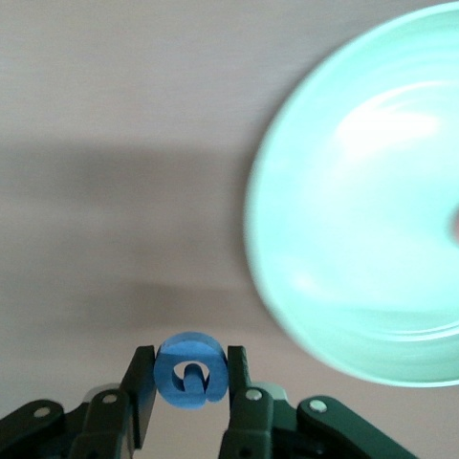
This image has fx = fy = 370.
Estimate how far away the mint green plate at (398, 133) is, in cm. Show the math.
Actual size ≈ 18.9 cm
Opposite edges: (381, 27), (381, 382)
Size in the image = 382 - 27 = 355 px
Distance = focal length × actual size / size in the image = 370 × 18.9 / 355 = 19.7 cm
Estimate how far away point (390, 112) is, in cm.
19.4
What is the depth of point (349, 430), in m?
0.097
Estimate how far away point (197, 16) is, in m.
0.189
